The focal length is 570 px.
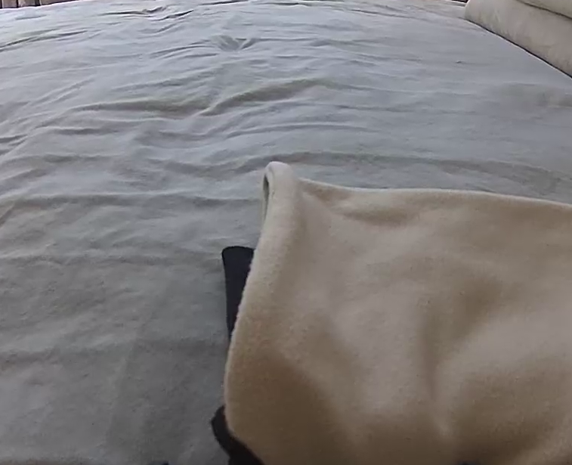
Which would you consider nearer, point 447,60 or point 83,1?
point 447,60

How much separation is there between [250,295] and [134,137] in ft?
0.885

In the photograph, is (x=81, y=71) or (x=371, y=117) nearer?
(x=371, y=117)

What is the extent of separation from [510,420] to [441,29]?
862 millimetres

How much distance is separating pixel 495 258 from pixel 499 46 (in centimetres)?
72.5

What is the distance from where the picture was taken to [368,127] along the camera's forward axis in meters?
0.412

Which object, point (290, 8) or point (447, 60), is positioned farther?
point (290, 8)

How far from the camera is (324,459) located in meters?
0.123

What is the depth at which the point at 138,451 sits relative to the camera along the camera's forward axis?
155 millimetres

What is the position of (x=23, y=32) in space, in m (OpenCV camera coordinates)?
(-0.454, -0.368, 0.875)

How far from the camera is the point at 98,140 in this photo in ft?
1.246

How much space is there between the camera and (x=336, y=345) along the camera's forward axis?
15.0 centimetres

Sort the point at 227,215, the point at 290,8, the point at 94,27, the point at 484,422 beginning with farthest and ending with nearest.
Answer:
1. the point at 290,8
2. the point at 94,27
3. the point at 227,215
4. the point at 484,422

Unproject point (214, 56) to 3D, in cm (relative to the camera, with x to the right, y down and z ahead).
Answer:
(-7.9, -19.9, 61.0)

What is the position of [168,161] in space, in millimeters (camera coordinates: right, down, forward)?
(-72, -46, 347)

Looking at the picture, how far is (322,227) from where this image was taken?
213 mm

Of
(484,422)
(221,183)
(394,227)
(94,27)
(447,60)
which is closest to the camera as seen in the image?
(484,422)

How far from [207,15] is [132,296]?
77.5 cm

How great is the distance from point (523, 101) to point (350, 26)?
378mm

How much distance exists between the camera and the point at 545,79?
0.631m

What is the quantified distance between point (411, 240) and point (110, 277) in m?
0.125

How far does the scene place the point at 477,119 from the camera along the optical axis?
0.452 meters

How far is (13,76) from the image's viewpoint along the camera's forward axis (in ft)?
1.918
